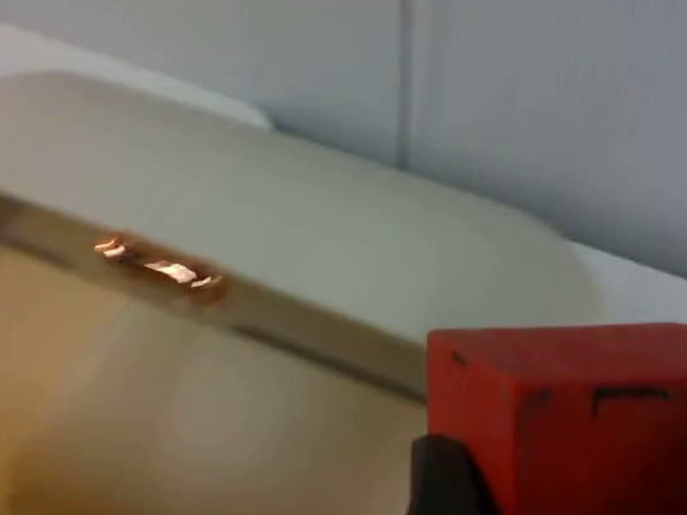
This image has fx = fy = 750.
### What depth does the camera see the raised lid at pixel (x=268, y=232) at?
about 42.1 centimetres

### checking depth order, pixel (x=36, y=373) or the red block at pixel (x=587, y=441) nearer the camera?
the red block at pixel (x=587, y=441)

### Is pixel (x=591, y=414) more in the foreground than pixel (x=476, y=170)? Yes or no?
yes

### am i right that pixel (x=40, y=104) is further from camera than pixel (x=162, y=348)
Yes or no?
no

### Distance of pixel (x=422, y=109) from the lens?
about 58.4 centimetres

### Please report the distance between the lens and pixel (x=332, y=357).
about 49.6 centimetres

### Measure the straight-line distance from the red block at pixel (x=587, y=441) to the raised lid at pixel (x=268, y=232).
about 34.1 centimetres

